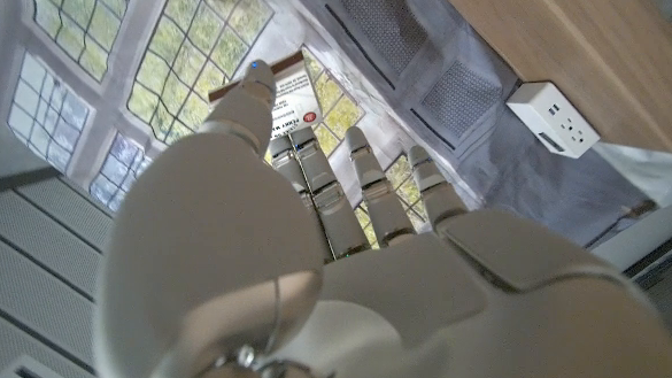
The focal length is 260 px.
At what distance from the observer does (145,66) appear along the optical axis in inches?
21.50

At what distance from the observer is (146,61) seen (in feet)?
1.777

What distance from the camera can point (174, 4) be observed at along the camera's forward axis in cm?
50.0

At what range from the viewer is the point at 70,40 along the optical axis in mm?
546

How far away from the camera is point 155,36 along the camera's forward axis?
52.1cm

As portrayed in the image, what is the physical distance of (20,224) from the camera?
2.760 ft

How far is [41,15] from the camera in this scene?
529mm
